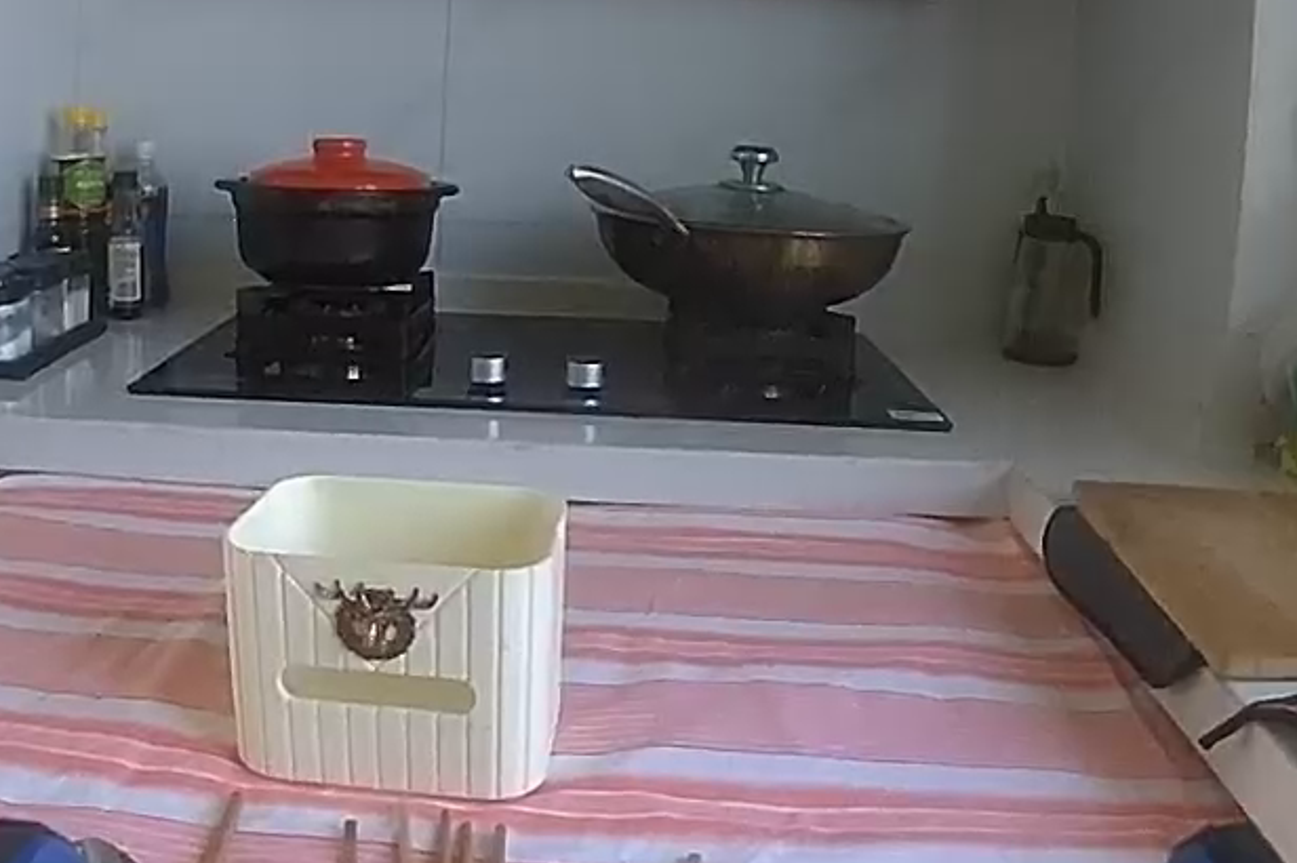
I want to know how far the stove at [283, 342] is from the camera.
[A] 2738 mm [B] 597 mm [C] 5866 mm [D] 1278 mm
[D]

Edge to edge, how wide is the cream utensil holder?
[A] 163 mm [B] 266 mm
[A]

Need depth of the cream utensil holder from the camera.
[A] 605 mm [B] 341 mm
[A]

